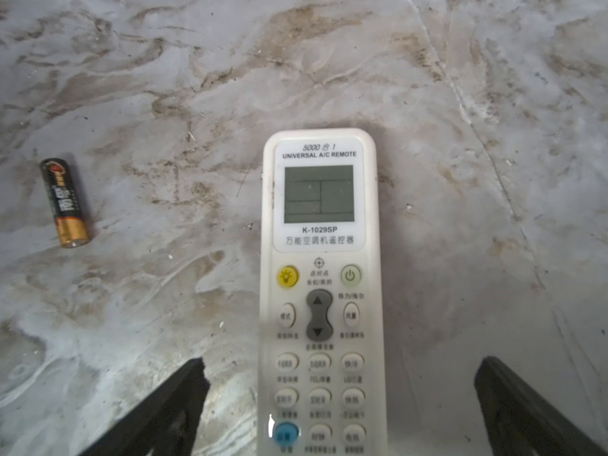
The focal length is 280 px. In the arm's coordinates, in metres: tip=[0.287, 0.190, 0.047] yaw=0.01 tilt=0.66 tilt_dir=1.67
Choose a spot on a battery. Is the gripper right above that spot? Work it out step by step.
Battery: pixel (55, 170)
Where the gripper would land: (342, 356)
Gap right in the image ≈ -0.143 m
Gap up in the image ≈ 0.078 m
Image right, in the arm's axes = (cos(yaw), sin(yaw)) = (cos(0.01), sin(0.01)) = (1.000, 0.010)
Image up, in the arm's axes = (-sin(yaw), cos(yaw)) = (-0.010, 1.000)
Move = gap right × image right + gap up × image up = -0.143 × (1.000, 0.010) + 0.078 × (-0.010, 1.000) = (-0.144, 0.077) m
New position = tip + move = (0.287, 0.190) + (-0.144, 0.077) = (0.143, 0.267) m
Length of the move = √((-0.144)² + 0.077²) = 0.163 m
Lined up (within 0.02 m)? 0.163 ≥ 0.02, so no
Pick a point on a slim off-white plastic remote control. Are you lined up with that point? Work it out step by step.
Slim off-white plastic remote control: pixel (322, 421)
Where the gripper would land: (342, 356)
Gap right in the image ≈ -0.008 m
Gap up in the image ≈ -0.023 m
Image right, in the arm's axes = (cos(yaw), sin(yaw)) = (cos(0.01), sin(0.01)) = (1.000, 0.010)
Image up, in the arm's axes = (-sin(yaw), cos(yaw)) = (-0.010, 1.000)
Move = gap right × image right + gap up × image up = -0.008 × (1.000, 0.010) + (-0.023) × (-0.010, 1.000) = (-0.008, -0.023) m
New position = tip + move = (0.287, 0.190) + (-0.008, -0.023) = (0.279, 0.167) m
Length of the move = √((-0.008)² + (-0.023)²) = 0.024 m
Lined up (within 0.02 m)? 0.024 ≥ 0.02, so no
